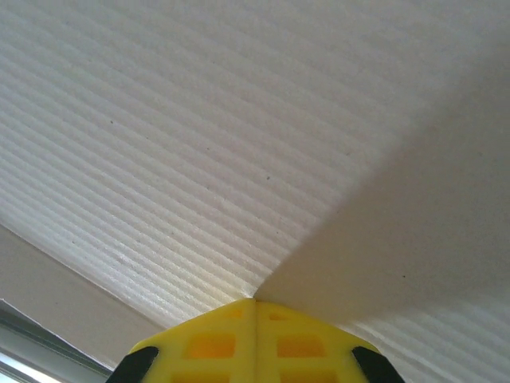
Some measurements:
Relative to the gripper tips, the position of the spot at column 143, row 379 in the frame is lower.
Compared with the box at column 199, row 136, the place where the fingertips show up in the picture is lower.
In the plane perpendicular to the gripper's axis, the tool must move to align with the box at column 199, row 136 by 1 centimetre to the left and 5 centimetres up.
